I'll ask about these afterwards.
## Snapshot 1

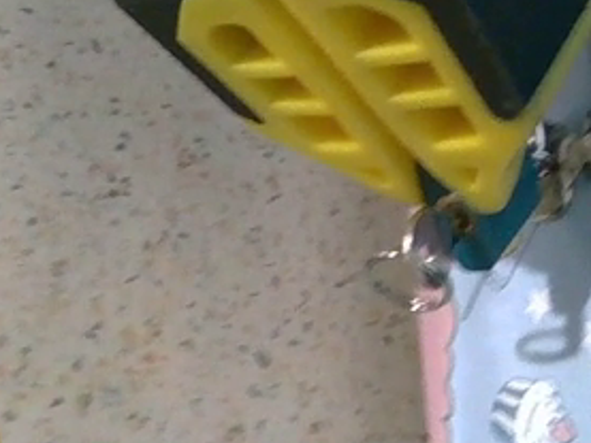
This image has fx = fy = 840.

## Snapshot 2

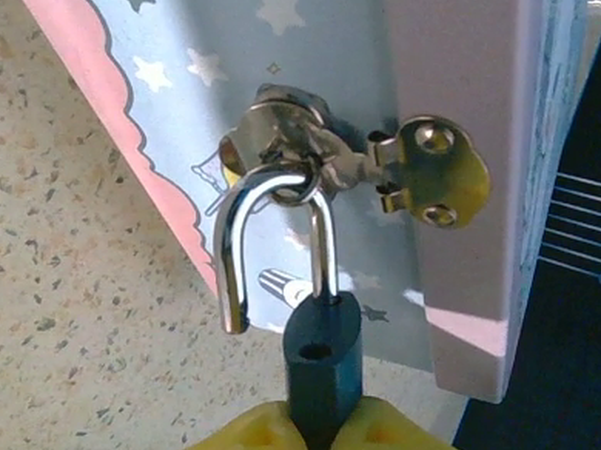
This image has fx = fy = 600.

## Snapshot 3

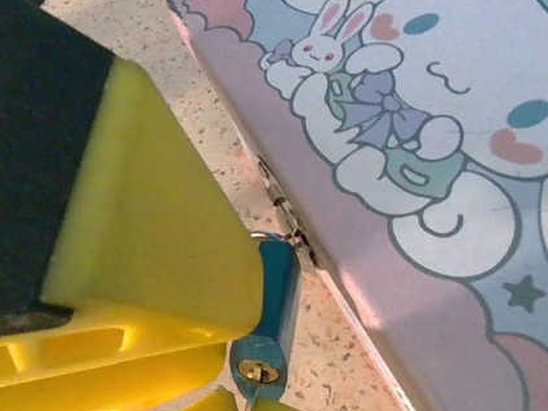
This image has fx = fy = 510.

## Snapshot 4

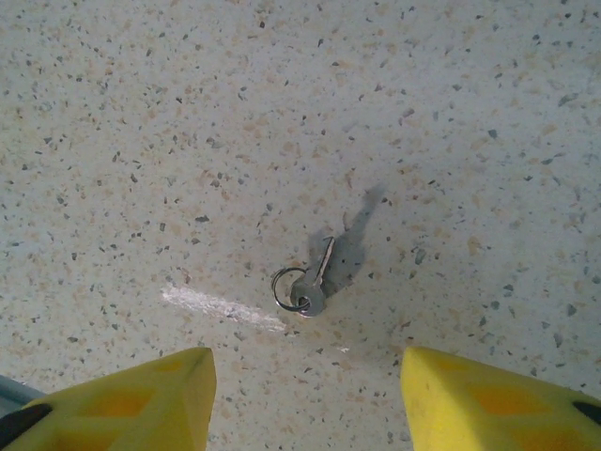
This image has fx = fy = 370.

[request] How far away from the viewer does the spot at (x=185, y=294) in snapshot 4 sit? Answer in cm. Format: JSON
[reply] {"value_cm": 14.5}
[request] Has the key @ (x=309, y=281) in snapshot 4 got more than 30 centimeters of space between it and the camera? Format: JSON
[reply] {"value": false}
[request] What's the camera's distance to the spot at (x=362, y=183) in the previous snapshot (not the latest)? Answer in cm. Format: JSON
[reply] {"value_cm": 10.0}
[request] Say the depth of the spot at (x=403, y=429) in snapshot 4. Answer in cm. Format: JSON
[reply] {"value_cm": 12.7}
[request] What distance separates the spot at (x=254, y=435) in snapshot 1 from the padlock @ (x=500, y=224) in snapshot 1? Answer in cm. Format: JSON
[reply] {"value_cm": 8.1}
